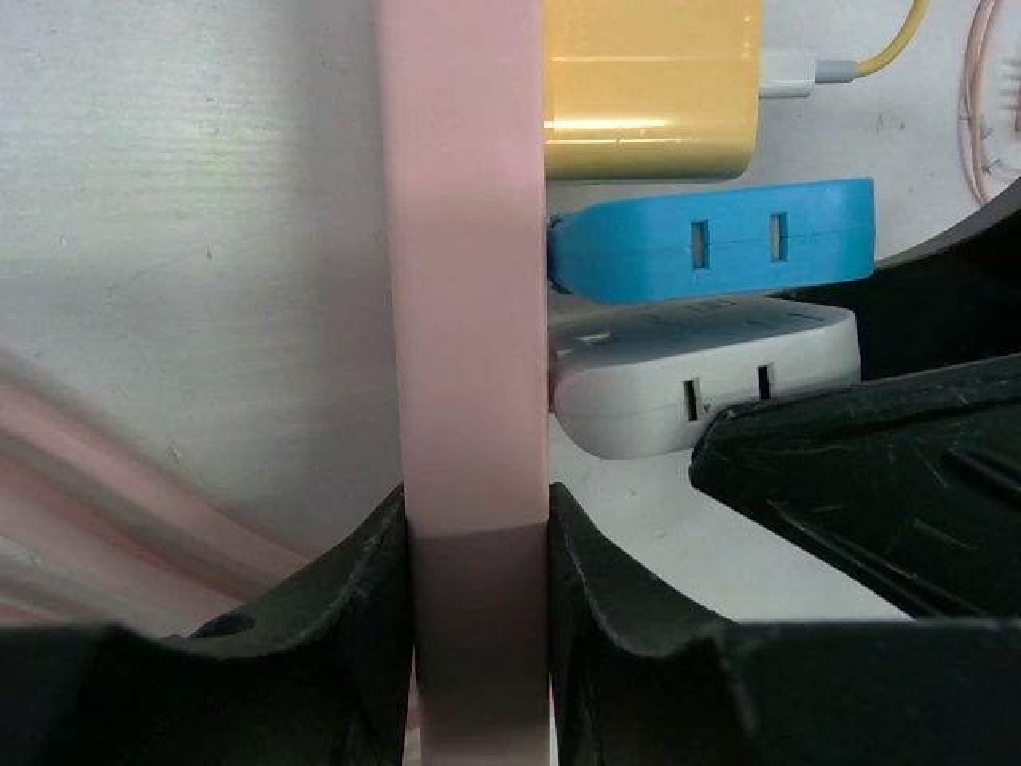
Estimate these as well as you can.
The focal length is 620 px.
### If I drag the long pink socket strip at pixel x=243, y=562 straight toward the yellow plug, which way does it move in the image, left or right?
Right.

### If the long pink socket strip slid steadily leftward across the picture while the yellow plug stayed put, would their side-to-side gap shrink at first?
No.

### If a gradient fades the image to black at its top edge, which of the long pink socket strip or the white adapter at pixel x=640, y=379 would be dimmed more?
The white adapter.

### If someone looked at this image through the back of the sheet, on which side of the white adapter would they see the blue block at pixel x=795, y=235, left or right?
Left.

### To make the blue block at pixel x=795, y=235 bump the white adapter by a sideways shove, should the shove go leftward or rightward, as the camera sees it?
Leftward.

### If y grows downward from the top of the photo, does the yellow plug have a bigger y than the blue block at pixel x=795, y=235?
No.

